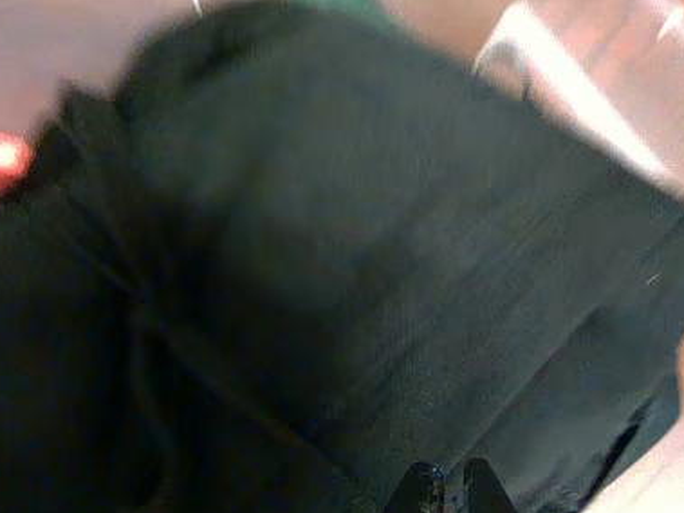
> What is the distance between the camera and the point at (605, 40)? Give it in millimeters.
319 mm.
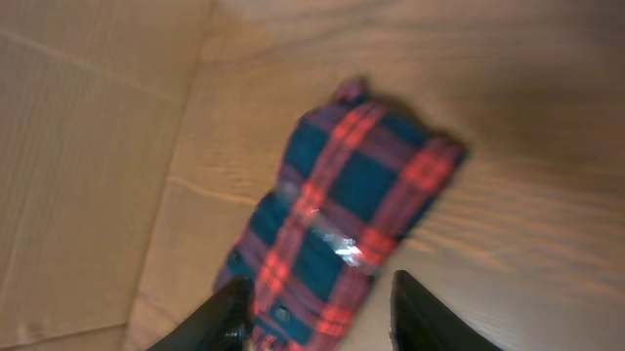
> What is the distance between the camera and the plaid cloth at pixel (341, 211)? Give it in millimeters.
283 mm.
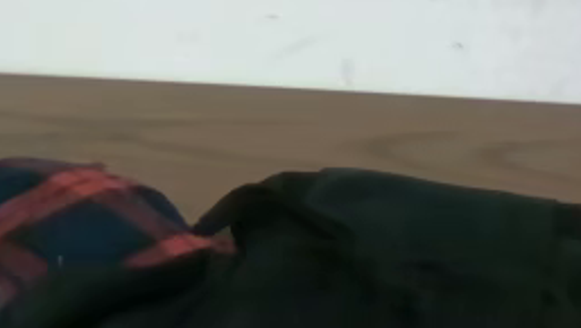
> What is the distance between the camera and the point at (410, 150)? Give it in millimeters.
525 mm.
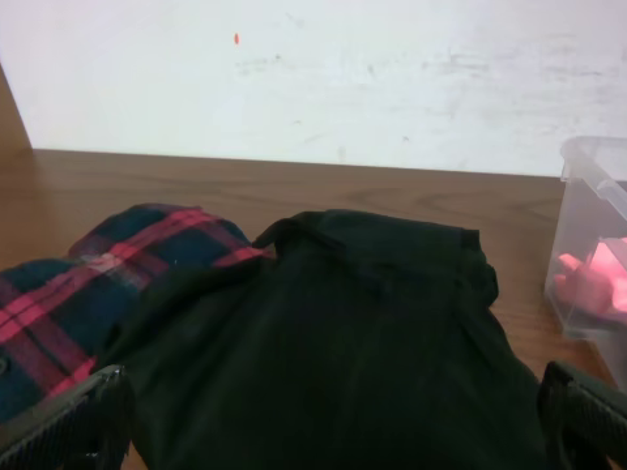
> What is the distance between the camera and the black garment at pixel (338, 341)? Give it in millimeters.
266 mm.
